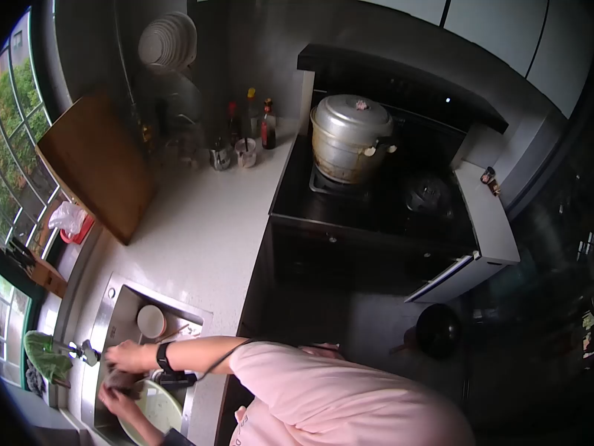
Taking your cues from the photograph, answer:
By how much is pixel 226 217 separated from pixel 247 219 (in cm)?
8.2

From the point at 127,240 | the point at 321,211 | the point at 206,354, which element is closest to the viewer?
the point at 206,354

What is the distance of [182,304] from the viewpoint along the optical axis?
601 millimetres

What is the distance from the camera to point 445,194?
2.926 ft

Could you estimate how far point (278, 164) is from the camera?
3.113ft

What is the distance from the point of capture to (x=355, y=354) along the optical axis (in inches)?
48.19

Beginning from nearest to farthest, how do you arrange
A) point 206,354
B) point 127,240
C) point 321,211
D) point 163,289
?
point 206,354, point 163,289, point 127,240, point 321,211

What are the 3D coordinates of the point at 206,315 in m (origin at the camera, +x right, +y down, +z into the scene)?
(-0.268, 0.272, 0.595)

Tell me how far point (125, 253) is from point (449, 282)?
1.622 meters

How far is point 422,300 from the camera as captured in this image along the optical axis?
4.117 feet

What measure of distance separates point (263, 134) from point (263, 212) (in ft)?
1.241

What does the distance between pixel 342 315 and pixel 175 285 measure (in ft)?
3.502

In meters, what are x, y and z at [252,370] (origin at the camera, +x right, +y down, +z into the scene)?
(-0.054, 0.171, 0.223)

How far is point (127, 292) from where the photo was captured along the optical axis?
0.612m

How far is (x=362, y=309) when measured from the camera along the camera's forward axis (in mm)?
1384

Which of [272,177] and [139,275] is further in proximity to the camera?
[272,177]

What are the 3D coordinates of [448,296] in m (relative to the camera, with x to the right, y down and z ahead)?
(0.959, 0.482, 1.164)

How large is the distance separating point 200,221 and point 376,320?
118.7 centimetres

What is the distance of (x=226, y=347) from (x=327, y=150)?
0.651 meters

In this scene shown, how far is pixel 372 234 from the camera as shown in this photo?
3.550ft

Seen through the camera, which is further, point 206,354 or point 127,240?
point 127,240

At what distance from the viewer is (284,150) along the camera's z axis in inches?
39.61

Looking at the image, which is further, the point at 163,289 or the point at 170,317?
the point at 170,317
